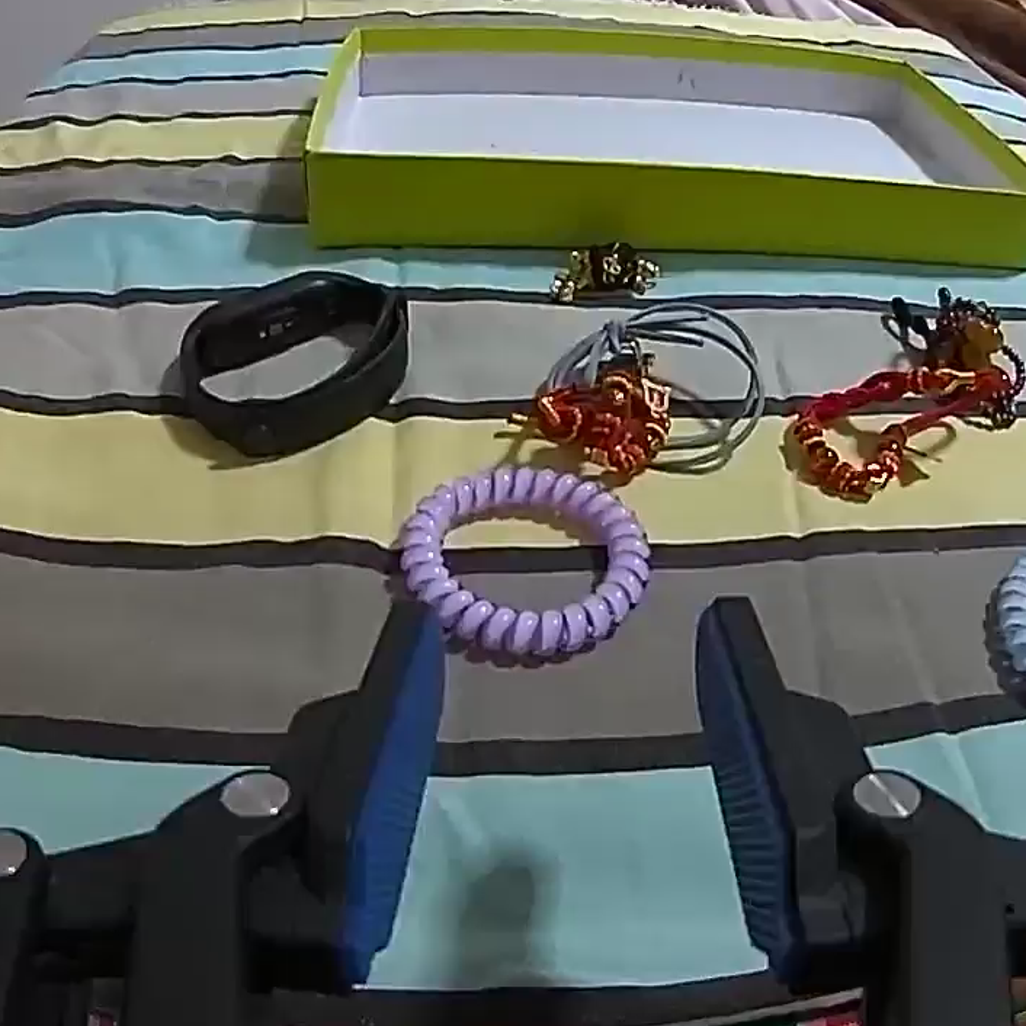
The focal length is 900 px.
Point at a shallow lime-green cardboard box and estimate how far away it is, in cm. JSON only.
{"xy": [364, 196], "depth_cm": 27.8}
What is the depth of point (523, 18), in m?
0.505
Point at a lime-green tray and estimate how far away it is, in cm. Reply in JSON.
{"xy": [688, 125], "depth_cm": 39.2}
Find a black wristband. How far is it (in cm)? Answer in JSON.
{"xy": [268, 321], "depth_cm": 24.3}
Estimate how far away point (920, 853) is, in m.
0.069
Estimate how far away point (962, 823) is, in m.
0.072
